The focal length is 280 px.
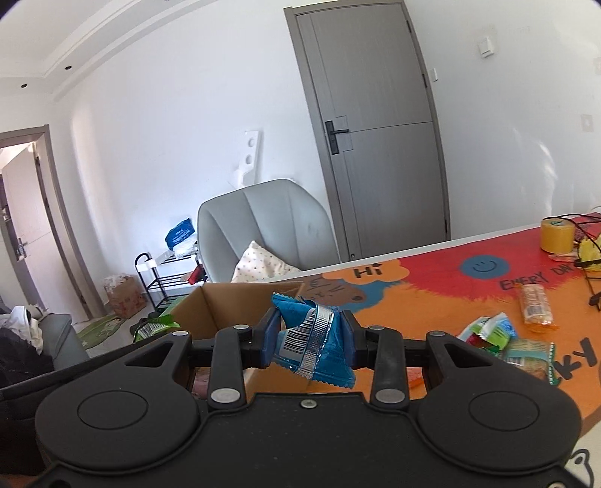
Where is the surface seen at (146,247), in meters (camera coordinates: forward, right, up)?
(2.114, -1.382, -0.004)

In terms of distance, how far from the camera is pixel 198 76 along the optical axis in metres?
1.62

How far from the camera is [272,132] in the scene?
68.83 inches

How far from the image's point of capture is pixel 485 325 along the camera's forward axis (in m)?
0.26

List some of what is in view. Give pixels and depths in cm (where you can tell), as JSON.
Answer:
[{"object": "blue snack packet", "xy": [314, 338], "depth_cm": 11.9}, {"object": "orange bar", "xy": [535, 304], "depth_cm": 25.6}, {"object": "colourful table mat", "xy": [432, 285], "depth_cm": 40.9}, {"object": "yellow tape roll", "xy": [558, 235]}]

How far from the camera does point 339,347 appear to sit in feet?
0.39

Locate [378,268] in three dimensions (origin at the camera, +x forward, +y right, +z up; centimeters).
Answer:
(50.6, 12.9, -3.9)

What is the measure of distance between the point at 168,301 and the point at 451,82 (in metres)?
2.62

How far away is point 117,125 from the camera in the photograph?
68.98 inches

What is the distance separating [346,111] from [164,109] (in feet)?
4.37

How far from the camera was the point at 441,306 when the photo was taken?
1.165 feet

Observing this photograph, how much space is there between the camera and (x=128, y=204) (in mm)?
1986

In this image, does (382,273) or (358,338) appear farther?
(382,273)

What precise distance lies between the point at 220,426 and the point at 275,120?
1899mm

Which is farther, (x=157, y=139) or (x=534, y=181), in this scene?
(x=157, y=139)

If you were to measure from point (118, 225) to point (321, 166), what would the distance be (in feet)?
5.96

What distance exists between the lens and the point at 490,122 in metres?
1.01

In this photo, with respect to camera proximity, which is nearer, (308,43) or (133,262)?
(308,43)
